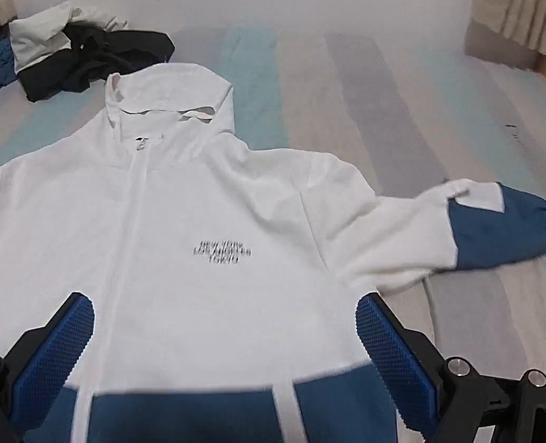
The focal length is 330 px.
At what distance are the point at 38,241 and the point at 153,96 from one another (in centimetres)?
37.3

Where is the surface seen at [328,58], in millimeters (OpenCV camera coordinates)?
(154, -415, 764)

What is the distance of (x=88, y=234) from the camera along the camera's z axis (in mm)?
367

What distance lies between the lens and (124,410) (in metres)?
0.234

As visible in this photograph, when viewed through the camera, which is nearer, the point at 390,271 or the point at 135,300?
the point at 135,300

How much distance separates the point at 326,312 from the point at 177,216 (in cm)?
21.6

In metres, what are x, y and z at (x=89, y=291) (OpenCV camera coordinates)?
(-0.201, 0.080, 0.315)

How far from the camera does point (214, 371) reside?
0.276 meters

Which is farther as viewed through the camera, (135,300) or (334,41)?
(334,41)

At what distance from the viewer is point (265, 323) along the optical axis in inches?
12.49

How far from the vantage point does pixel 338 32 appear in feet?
2.927

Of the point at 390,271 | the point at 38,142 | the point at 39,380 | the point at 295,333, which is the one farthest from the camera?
the point at 38,142

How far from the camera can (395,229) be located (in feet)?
1.297

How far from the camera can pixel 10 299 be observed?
28.4cm

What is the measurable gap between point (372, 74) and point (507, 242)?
52.6 centimetres

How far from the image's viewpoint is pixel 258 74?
0.696 meters

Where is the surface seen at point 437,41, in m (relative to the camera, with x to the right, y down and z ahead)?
(0.607, -0.614, 0.923)

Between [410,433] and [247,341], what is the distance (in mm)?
192

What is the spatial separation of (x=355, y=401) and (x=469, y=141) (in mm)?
601

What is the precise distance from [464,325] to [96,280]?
17.11 inches

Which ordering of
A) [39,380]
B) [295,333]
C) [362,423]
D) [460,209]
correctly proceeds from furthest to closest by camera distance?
[460,209]
[295,333]
[362,423]
[39,380]

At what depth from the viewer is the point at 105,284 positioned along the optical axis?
12.77 inches

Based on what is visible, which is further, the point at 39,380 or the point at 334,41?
the point at 334,41
